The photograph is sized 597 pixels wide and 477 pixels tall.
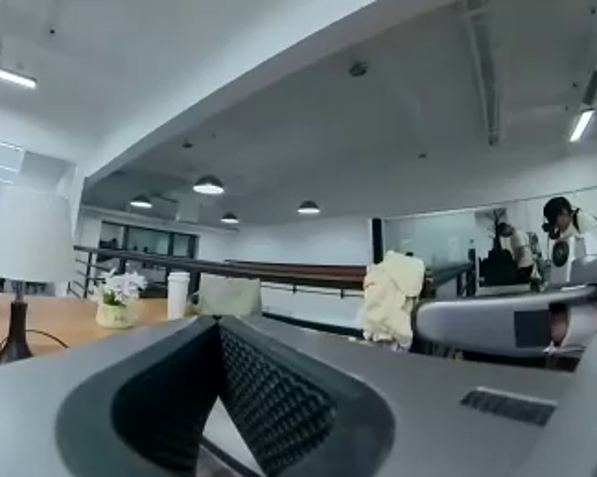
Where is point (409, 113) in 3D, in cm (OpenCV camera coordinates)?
(160.9, -164.2, 362.4)

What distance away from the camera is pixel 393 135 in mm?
4240

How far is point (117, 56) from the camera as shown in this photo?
2.709 meters

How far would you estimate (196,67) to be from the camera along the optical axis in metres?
1.907

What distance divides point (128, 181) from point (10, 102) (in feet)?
10.612

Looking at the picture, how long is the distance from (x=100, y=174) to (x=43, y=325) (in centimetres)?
372.0

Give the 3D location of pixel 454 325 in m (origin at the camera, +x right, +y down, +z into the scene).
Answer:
(0.085, 0.048, 0.152)

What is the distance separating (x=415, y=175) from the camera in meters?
5.484

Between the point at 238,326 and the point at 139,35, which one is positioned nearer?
the point at 238,326

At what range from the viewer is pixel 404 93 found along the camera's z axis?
3.177 m

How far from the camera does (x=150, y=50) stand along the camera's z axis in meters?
2.585

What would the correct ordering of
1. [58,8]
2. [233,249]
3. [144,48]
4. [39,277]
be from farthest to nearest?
[233,249], [144,48], [58,8], [39,277]

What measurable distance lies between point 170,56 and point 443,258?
623.5cm

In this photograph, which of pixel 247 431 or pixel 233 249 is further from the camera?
pixel 233 249

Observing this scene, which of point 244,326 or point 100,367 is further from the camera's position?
point 244,326

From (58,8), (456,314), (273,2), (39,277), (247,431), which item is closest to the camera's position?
(247,431)

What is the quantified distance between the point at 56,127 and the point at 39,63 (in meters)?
1.067

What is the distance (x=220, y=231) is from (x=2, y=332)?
602.7cm

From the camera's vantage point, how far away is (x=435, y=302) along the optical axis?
16.2 centimetres

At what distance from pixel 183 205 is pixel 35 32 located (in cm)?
469.2

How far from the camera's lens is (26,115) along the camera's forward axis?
2.592 metres

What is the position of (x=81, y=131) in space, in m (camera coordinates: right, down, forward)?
(-3.513, -1.674, 3.413)

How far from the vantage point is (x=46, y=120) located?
289.5cm
